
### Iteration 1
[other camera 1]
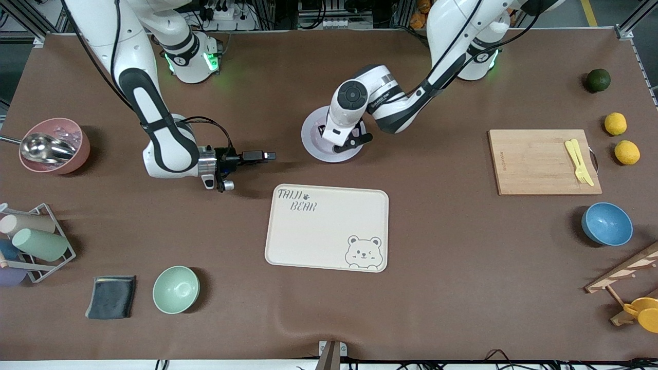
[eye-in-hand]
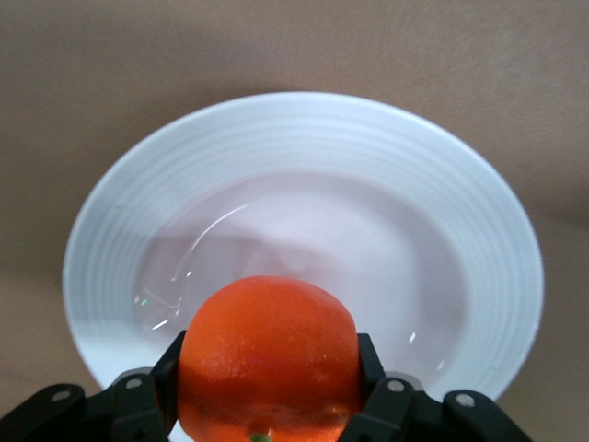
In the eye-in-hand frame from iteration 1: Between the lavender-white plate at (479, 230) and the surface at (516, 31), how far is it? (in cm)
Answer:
8.1 cm
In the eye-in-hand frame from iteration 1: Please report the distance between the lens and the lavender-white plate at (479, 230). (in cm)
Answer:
15.9 cm

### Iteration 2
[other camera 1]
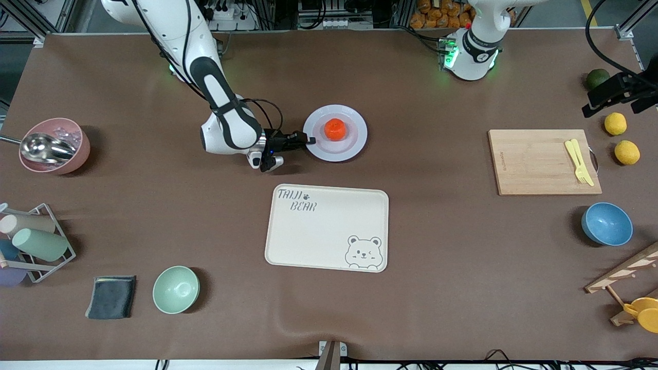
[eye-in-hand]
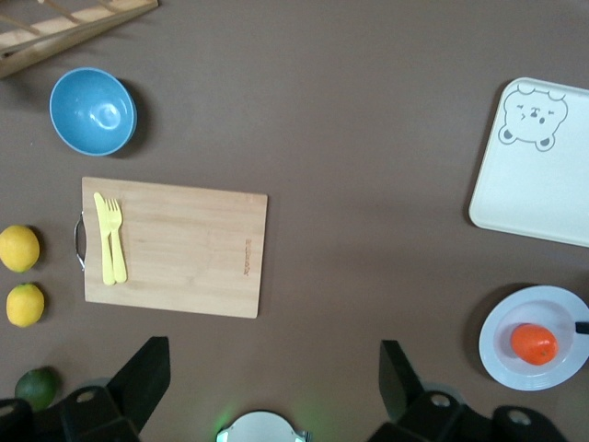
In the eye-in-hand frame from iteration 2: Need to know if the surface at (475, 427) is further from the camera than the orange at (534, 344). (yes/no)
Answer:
No
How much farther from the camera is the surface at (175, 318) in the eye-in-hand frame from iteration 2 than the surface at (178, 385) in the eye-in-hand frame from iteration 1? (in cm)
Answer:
57.0 cm
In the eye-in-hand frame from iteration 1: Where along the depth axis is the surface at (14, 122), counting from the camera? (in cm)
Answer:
15.8 cm
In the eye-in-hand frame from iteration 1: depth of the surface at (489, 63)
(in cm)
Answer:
14.3 cm
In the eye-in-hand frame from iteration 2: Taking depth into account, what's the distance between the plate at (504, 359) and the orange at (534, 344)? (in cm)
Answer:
7.2 cm
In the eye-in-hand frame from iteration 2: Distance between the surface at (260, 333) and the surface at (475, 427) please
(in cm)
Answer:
63.7 cm
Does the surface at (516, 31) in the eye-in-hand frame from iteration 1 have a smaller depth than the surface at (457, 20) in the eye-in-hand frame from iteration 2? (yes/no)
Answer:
Yes
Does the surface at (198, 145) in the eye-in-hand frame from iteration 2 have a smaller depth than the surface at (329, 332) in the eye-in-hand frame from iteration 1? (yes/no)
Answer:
No
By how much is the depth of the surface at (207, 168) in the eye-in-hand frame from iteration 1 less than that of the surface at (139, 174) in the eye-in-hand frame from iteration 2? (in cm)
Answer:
49.3 cm
